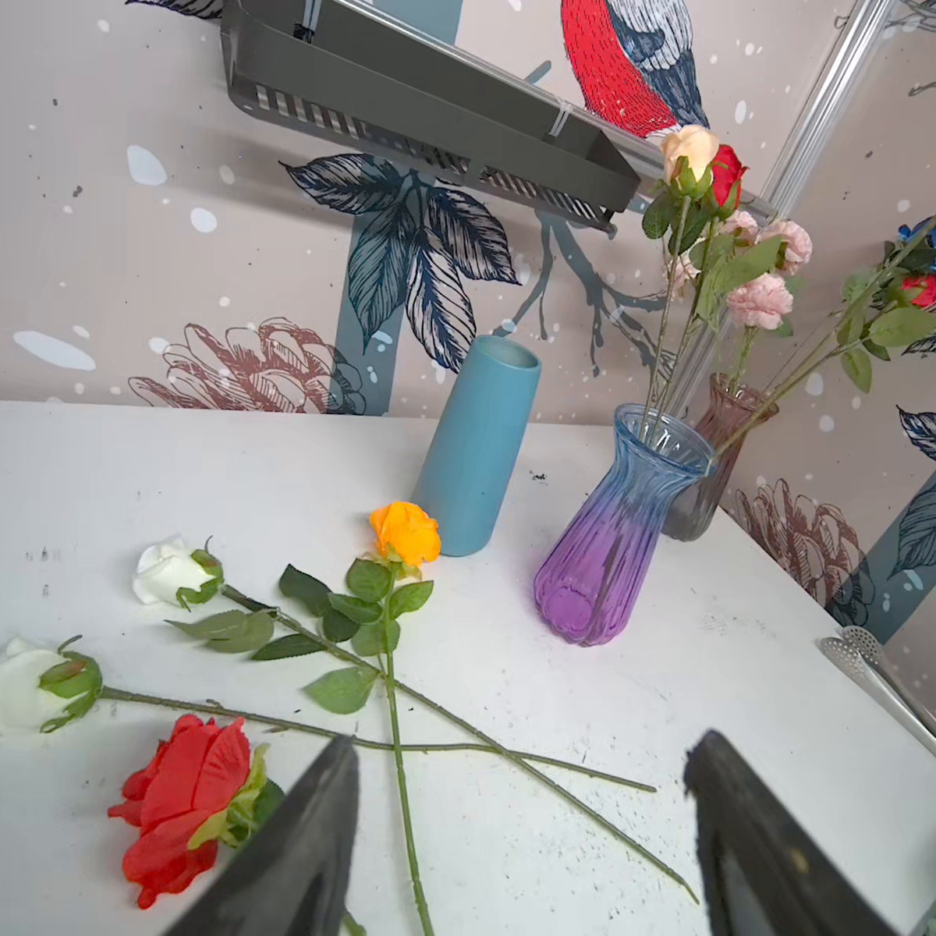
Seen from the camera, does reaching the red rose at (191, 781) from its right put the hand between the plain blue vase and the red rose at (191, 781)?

yes

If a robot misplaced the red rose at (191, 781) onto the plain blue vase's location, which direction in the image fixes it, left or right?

left

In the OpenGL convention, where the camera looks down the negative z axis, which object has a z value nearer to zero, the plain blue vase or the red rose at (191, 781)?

the red rose

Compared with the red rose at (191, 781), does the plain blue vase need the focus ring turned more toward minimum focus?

no

